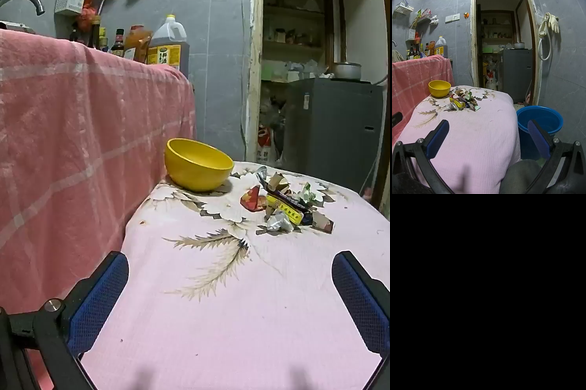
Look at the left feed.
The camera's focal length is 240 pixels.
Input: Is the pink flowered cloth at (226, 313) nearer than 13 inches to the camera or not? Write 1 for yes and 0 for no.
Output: 1
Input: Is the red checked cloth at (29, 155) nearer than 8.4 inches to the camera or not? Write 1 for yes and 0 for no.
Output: 1
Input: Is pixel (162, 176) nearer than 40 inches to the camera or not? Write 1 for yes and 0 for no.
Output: 1
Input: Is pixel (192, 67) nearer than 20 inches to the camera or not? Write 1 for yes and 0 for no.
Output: 0
